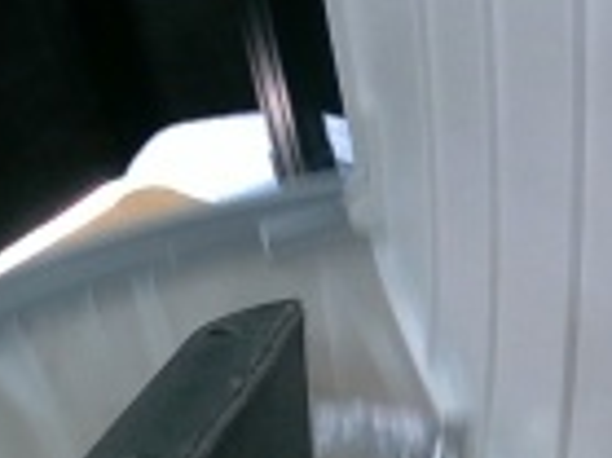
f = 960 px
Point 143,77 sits 178.9 centimetres from the camera.
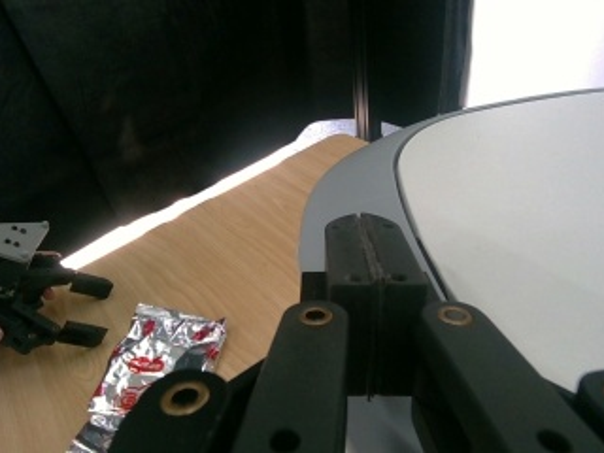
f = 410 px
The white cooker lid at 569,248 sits 11.3 centimetres from the camera.
